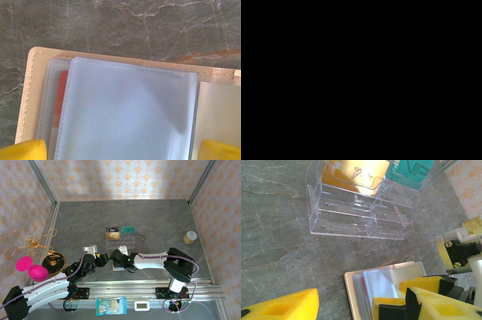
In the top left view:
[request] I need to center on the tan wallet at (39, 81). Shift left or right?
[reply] Left
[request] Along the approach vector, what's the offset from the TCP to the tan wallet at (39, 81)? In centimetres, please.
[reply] 3.5 cm
